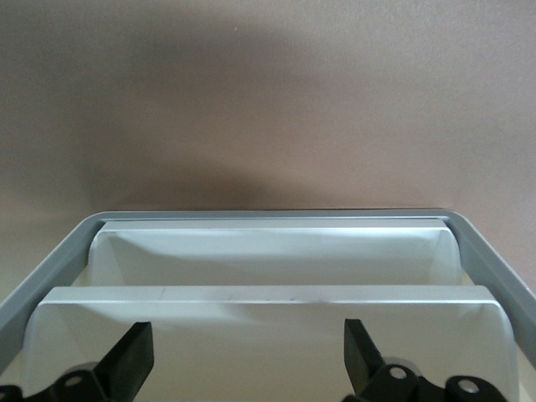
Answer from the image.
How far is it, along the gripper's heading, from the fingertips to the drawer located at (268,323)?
About 13 millimetres, forward only.

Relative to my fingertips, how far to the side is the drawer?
About 9 millimetres right.

